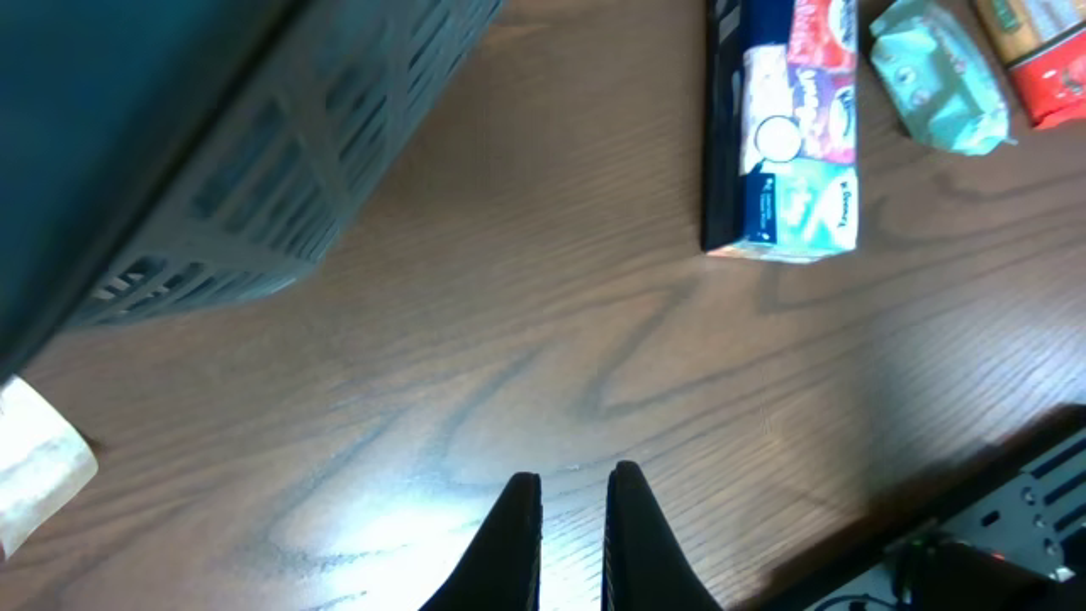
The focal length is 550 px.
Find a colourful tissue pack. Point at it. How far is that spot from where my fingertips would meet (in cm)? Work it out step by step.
Where the fingertips would meet: at (541, 501), depth ≈ 9.5 cm
Colourful tissue pack: at (783, 185), depth ≈ 30.5 cm
Ahead = object depth - fingertip depth = 30.5 - 9.5 = 21.0 cm
Right of the fingertips ≈ 13.2 cm
Down from the fingertips ≈ -10.1 cm
Straight-line distance = √(ahead² + right² + down²) = √(21.0² + 13.2² + (-10.1)²) = 26.8 cm
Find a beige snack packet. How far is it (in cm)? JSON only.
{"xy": [46, 459], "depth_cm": 26.5}
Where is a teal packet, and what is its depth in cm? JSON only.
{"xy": [929, 61], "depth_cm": 35.9}
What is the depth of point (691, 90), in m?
0.36
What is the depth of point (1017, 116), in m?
0.42
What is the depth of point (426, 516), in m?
0.31
